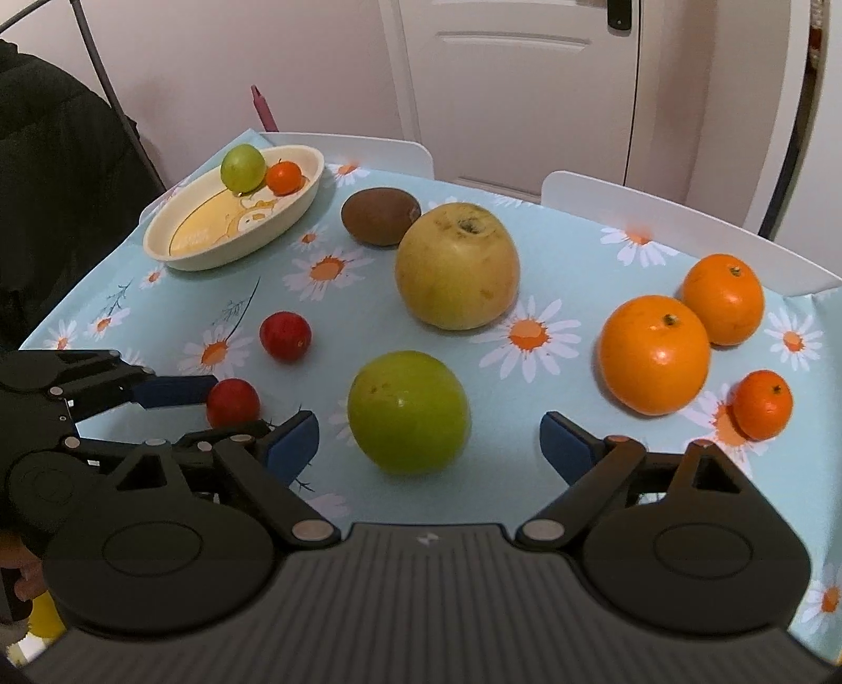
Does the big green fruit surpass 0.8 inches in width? yep
